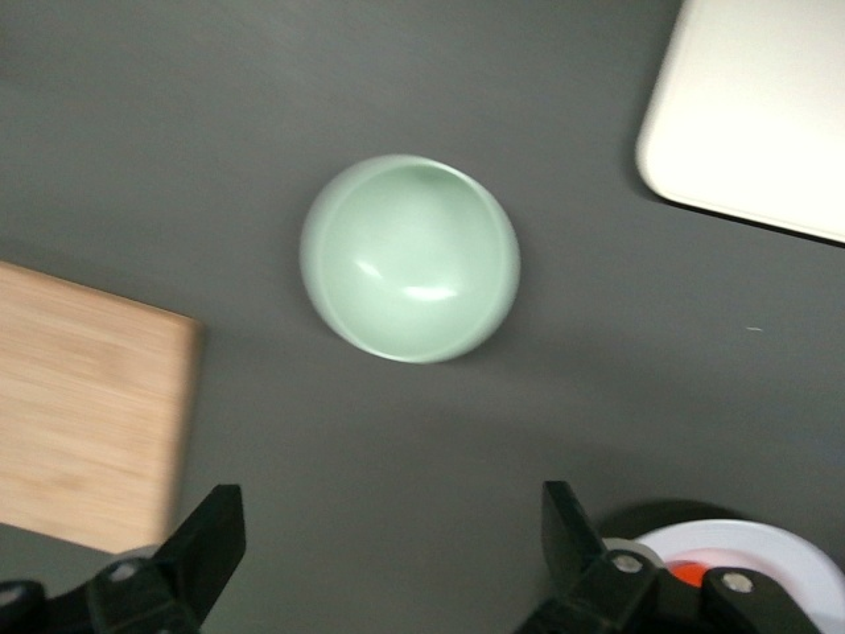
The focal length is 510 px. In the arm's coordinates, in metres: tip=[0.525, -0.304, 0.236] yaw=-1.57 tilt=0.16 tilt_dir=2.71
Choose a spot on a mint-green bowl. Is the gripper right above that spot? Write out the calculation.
Mint-green bowl: pixel (409, 254)
Spot straight below the gripper: (431, 343)
Offset right in the image ≈ -0.018 m
Offset up in the image ≈ 0.059 m
Image right, in the arm's axes = (cos(yaw), sin(yaw)) = (cos(-1.57), sin(-1.57)) = (0.001, -1.000)
Image up, in the arm's axes = (-sin(yaw), cos(yaw)) = (1.000, 0.001)
Move = offset right × image right + offset up × image up = -0.018 × (0.001, -1.000) + 0.059 × (1.000, 0.001) = (0.059, 0.018) m
New position = tip + move = (0.525, -0.304) + (0.059, 0.018) = (0.584, -0.286) m
Distance to move = √(0.059² + 0.018²) = 0.062 m
Lined up (within 0.02 m)? 0.062 ≥ 0.02, so no
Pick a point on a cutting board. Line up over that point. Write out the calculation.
Cutting board: pixel (95, 363)
Spot straight below the gripper: (431, 343)
Offset right in the image ≈ -0.279 m
Offset up in the image ≈ -0.026 m
Image right, in the arm's axes = (cos(yaw), sin(yaw)) = (cos(-1.57), sin(-1.57)) = (0.001, -1.000)
Image up, in the arm's axes = (-sin(yaw), cos(yaw)) = (1.000, 0.001)
Move = offset right × image right + offset up × image up = -0.279 × (0.001, -1.000) + (-0.026) × (1.000, 0.001) = (-0.026, 0.279) m
New position = tip + move = (0.525, -0.304) + (-0.026, 0.279) = (0.499, -0.025) m
Distance to move = √((-0.026)² + 0.279²) = 0.280 m
Already lined up (within 0.02 m)? 0.280 ≥ 0.02, so no
